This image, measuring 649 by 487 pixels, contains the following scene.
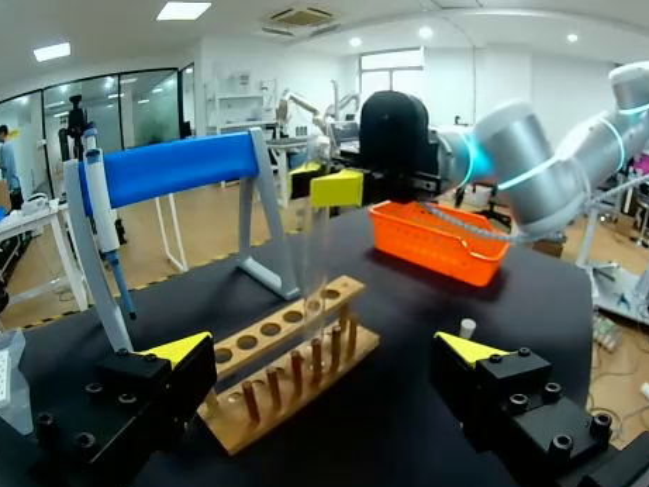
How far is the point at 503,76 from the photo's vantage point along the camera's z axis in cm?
376.9

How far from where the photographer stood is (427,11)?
113.86 inches

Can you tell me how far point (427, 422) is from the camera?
26.7 cm

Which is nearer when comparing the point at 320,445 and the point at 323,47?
the point at 320,445

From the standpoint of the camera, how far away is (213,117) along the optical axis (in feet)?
14.034

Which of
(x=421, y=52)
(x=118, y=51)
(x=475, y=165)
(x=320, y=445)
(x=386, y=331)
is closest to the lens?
(x=320, y=445)

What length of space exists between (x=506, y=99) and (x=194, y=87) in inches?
207.76

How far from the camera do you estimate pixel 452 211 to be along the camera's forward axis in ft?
2.080

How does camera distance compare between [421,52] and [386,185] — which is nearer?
[386,185]

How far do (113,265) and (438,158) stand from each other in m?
0.392

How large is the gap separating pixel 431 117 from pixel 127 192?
19.059ft

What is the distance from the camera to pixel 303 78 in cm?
520.1

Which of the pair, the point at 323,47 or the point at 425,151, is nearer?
the point at 425,151

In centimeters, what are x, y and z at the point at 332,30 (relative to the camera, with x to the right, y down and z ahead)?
(14.3, -338.7, 388.6)

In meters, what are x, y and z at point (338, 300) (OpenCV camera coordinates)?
(0.016, 0.066, 0.342)

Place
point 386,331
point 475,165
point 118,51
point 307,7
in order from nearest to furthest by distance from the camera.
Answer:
point 475,165 → point 386,331 → point 307,7 → point 118,51

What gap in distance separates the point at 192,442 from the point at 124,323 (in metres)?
0.261

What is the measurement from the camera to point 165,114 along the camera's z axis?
4900 millimetres

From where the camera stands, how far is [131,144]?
4610 mm

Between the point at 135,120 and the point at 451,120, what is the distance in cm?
594.9

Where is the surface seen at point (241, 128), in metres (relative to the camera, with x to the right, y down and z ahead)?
(-1.377, -1.890, 4.565)

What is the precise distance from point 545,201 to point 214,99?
494.2 cm

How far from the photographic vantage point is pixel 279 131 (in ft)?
15.748
